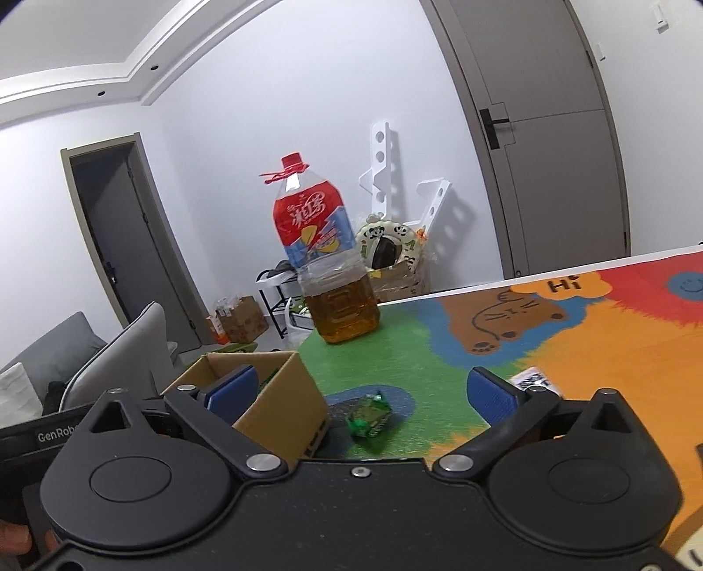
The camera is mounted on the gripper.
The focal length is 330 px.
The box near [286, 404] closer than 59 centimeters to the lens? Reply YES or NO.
YES
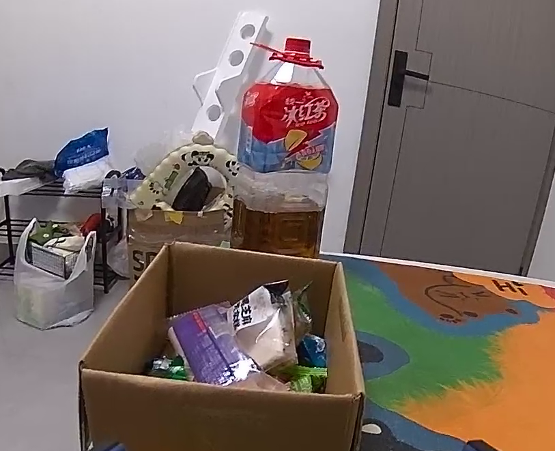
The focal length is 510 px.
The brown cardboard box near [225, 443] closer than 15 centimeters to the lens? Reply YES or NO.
NO
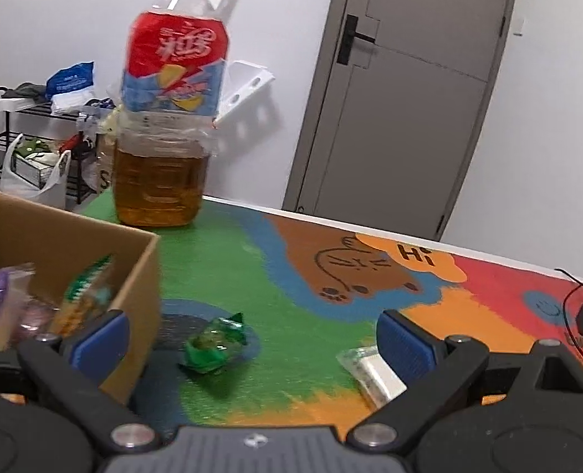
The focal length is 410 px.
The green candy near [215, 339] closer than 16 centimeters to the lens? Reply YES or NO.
NO
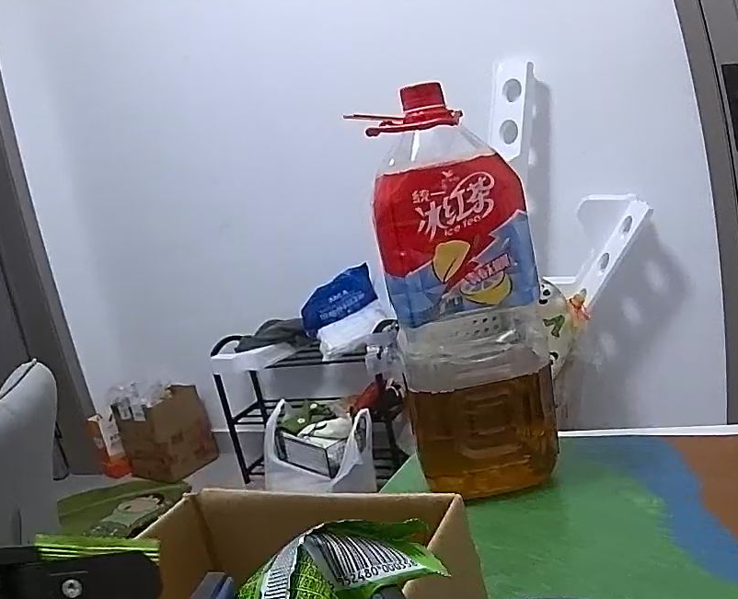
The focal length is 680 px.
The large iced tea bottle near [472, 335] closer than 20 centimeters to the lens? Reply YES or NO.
NO
